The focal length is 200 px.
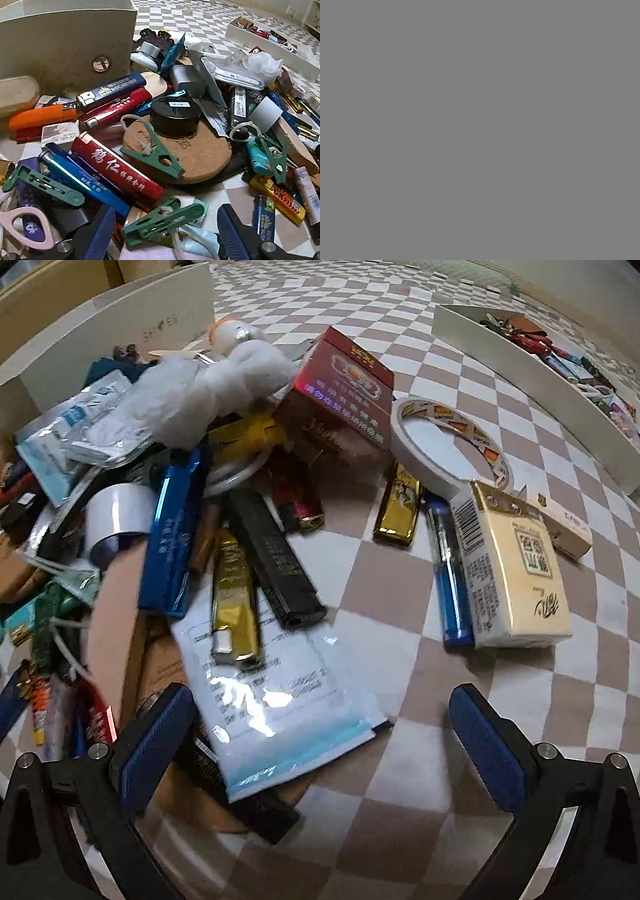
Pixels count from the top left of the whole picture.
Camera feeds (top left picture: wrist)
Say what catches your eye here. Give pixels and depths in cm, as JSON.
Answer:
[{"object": "open cream box", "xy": [47, 45], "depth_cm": 18.0}, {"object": "green clothespin", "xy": [163, 222], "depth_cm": 11.4}, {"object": "cork coaster", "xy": [192, 152], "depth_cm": 16.4}, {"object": "red lighter", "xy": [118, 168], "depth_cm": 13.4}, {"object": "black round tin", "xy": [175, 117], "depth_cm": 17.4}]

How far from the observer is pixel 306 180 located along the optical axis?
0.16 metres

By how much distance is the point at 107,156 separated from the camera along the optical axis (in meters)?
0.14

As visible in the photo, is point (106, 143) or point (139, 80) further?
point (139, 80)

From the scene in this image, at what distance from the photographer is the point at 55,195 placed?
0.366ft

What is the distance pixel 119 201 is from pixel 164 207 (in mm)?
32

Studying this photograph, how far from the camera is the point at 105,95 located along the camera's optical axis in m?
0.20

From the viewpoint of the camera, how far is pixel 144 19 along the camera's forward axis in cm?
54.3

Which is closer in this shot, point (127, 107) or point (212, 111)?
point (127, 107)

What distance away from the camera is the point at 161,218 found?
4.52 inches

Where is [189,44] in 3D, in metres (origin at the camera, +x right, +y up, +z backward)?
(0.054, 0.164, -0.352)

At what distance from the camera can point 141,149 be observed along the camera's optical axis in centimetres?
16.0

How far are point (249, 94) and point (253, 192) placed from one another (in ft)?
0.40

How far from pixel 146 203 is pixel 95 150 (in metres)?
0.05

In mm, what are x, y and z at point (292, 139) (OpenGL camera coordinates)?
(156, -6, -198)

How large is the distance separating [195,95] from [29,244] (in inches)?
8.97

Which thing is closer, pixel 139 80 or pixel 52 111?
pixel 52 111

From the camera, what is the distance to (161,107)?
18.6 centimetres
